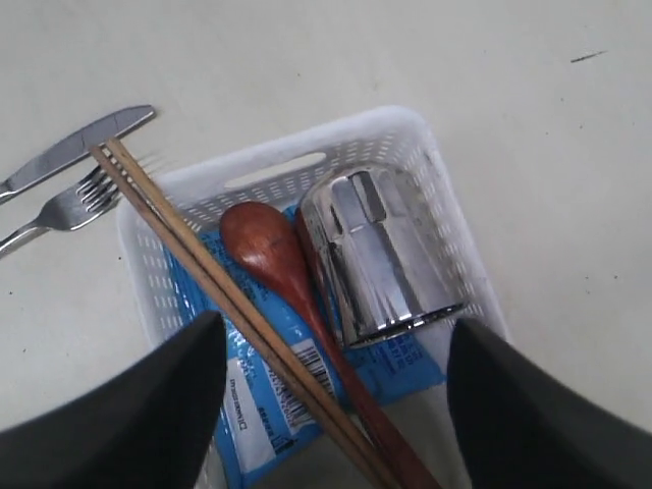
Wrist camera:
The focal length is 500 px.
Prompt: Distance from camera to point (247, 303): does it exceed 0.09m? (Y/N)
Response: Y

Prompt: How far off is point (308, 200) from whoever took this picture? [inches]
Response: Around 9.4in.

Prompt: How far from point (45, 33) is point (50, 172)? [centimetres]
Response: Close to 9.4cm.

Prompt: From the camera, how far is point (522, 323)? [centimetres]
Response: Estimated at 30.1cm.

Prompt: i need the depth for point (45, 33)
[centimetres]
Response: Estimated at 33.0cm.

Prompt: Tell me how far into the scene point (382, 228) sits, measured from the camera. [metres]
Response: Roughly 0.224m from the viewpoint.

